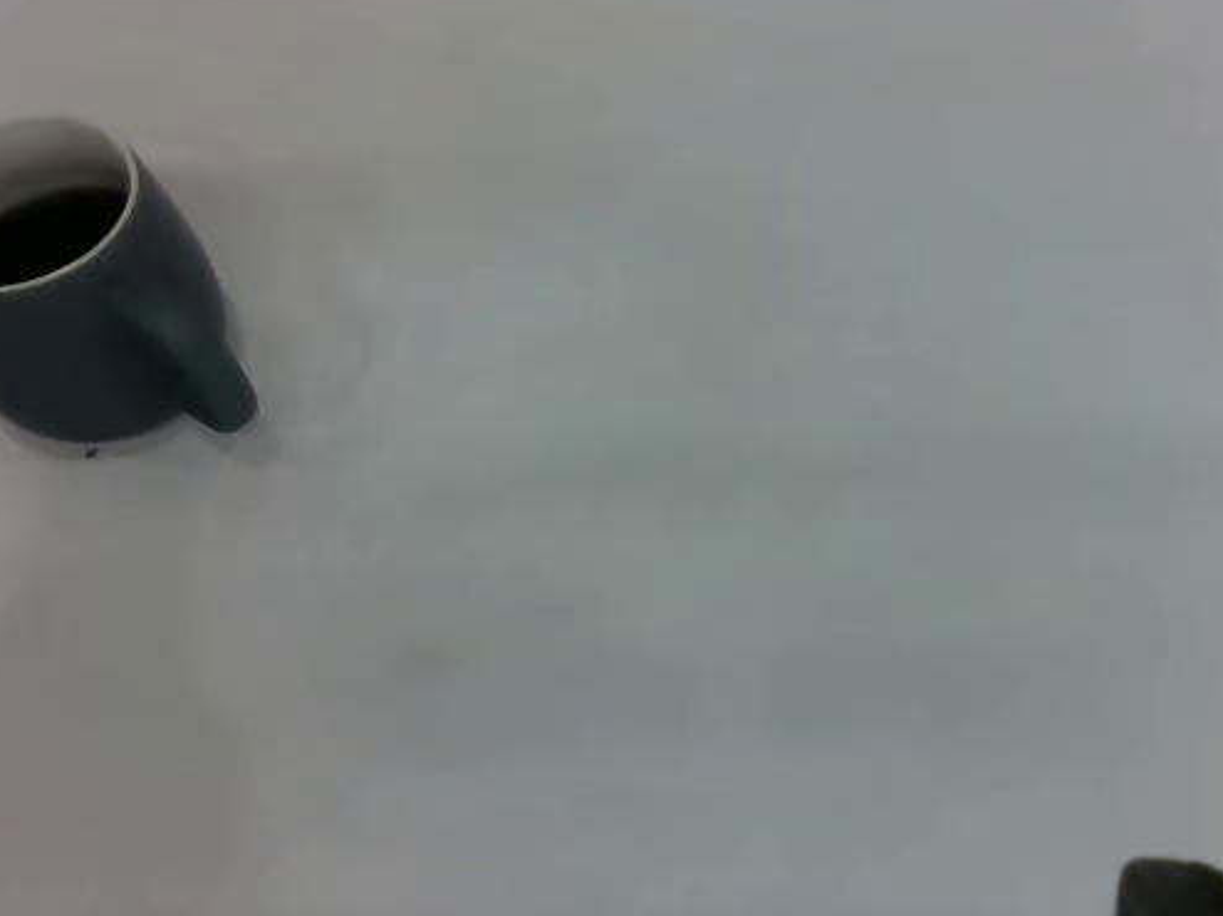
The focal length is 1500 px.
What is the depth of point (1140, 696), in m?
0.513
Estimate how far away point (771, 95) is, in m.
0.650
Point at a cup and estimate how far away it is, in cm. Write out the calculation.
Location: (65, 320)
Edge pixels: (56, 121), (111, 440)
Apparent size = √((111 − 56)² + (440 − 121)²) = 324 px
Physical size ≈ 11.2 cm
Distance from the camera = focal length × physical size / apparent size = 1500 × 11.2 / 324 = 51.9 cm
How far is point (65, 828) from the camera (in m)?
0.484
